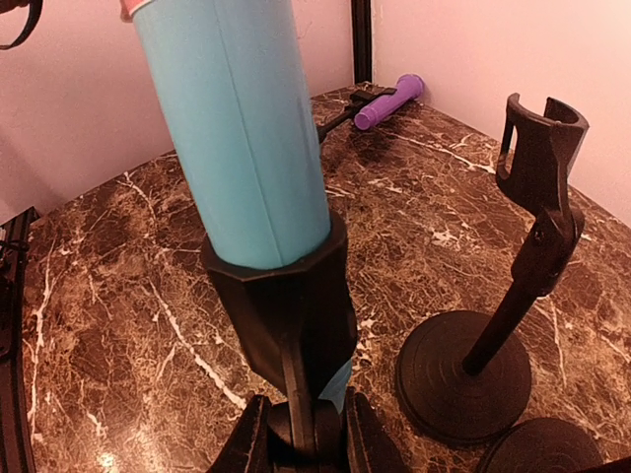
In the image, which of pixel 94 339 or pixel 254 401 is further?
pixel 94 339

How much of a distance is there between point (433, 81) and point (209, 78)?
2.001 ft

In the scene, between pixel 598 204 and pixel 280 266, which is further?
pixel 598 204

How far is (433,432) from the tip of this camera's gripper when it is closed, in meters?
0.159

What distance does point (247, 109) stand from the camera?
0.202 feet

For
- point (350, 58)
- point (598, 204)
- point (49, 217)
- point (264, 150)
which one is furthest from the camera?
point (350, 58)

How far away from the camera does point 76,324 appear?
0.289 m

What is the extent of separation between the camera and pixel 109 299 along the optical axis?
311 mm

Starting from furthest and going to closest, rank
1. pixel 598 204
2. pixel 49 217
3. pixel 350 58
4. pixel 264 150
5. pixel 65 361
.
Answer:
pixel 350 58, pixel 49 217, pixel 598 204, pixel 65 361, pixel 264 150

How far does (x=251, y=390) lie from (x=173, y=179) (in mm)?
329

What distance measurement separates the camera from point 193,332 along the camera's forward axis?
0.281 meters

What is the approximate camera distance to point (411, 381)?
0.221 m

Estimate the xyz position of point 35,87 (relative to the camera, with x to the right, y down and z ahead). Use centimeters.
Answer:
(-40.9, -22.7, 36.2)

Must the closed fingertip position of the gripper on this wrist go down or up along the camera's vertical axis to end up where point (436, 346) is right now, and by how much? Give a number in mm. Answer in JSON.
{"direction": "down", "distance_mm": 31}

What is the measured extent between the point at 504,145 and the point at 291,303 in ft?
0.450

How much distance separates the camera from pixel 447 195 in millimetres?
379

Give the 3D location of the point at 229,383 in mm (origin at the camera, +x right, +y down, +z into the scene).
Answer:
(-61, 116, 246)

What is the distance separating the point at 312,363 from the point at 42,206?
0.609 meters

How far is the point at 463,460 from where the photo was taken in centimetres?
18.4

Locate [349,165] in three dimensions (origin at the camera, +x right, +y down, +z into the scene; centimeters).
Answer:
(5.7, -9.6, 43.9)

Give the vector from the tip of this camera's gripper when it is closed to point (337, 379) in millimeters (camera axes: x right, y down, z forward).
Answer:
(10, -6, 9)

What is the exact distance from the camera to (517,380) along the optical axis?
0.204 metres

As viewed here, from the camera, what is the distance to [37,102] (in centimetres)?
37.7

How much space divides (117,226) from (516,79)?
0.608 m

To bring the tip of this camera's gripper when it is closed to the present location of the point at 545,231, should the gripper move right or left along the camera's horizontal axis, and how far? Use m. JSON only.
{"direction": "right", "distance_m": 0.100}

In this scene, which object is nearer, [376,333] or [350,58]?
[376,333]

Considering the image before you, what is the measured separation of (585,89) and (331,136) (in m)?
0.386
